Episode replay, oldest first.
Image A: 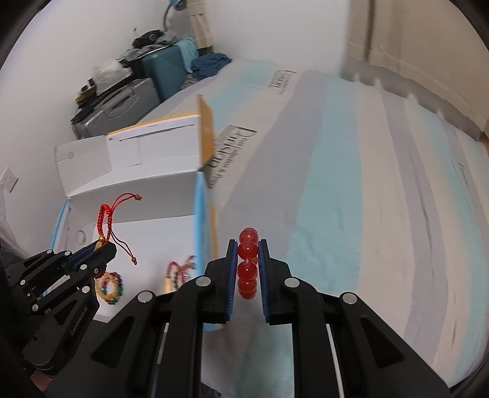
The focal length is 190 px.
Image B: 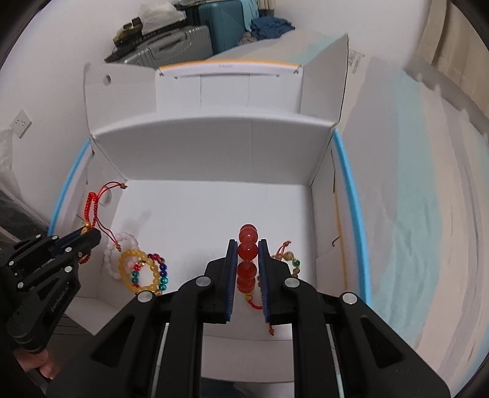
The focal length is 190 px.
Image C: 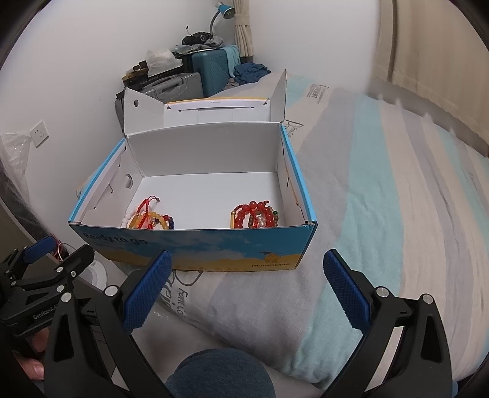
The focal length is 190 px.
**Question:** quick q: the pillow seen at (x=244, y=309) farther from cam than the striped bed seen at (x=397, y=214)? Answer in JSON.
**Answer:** {"value": false}

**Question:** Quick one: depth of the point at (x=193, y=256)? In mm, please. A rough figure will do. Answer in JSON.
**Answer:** {"value_mm": 227}

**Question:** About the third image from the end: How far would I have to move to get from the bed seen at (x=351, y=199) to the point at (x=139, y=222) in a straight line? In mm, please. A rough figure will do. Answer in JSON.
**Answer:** {"value_mm": 486}

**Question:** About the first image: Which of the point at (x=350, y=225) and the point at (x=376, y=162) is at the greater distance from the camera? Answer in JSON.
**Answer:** {"value": "point at (x=376, y=162)"}

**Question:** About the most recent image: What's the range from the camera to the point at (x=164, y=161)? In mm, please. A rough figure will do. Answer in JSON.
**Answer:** {"value_mm": 388}

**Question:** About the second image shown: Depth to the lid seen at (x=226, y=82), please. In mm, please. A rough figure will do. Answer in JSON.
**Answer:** {"value_mm": 357}

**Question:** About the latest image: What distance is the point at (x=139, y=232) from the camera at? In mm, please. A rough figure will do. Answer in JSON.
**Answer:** {"value_mm": 183}

